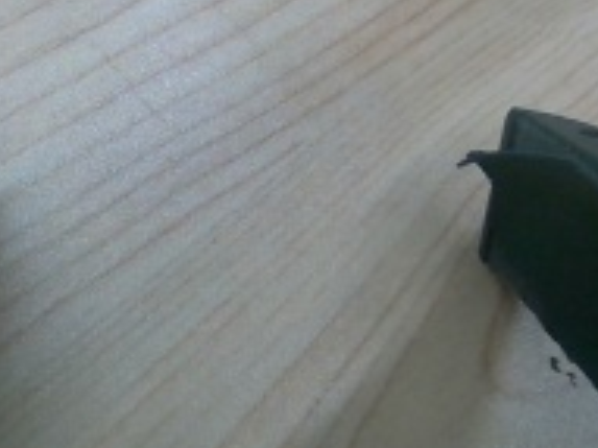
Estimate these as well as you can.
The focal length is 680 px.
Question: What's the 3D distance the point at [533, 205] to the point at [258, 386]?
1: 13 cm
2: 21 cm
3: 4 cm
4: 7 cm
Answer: 3: 4 cm

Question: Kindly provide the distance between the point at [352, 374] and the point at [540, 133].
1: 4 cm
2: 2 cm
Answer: 1: 4 cm

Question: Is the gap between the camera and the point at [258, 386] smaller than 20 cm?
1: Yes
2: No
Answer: 1: Yes

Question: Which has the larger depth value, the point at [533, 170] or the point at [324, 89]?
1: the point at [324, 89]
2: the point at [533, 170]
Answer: 1: the point at [324, 89]

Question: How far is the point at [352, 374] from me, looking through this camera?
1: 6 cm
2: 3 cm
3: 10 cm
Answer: 3: 10 cm

